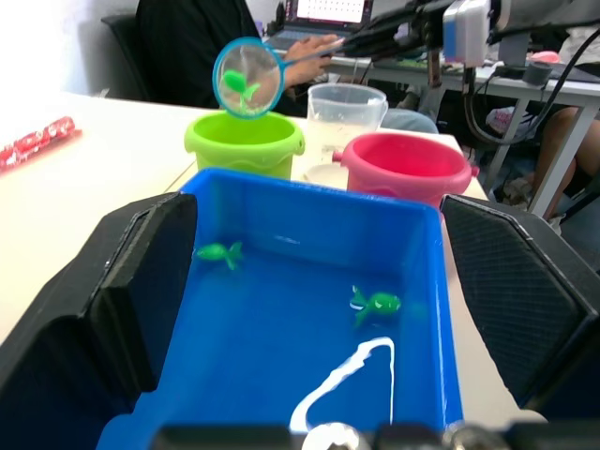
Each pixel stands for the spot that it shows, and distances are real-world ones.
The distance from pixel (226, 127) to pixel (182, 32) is 65.2 cm.
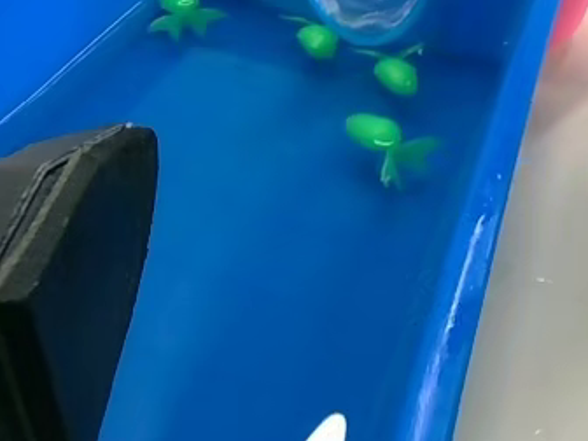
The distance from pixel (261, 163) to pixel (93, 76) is 9.0 cm.
